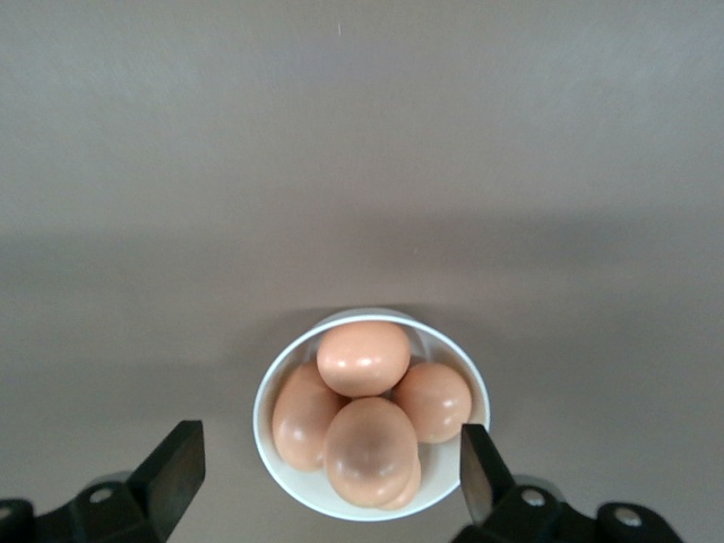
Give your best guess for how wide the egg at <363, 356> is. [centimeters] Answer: 4.6
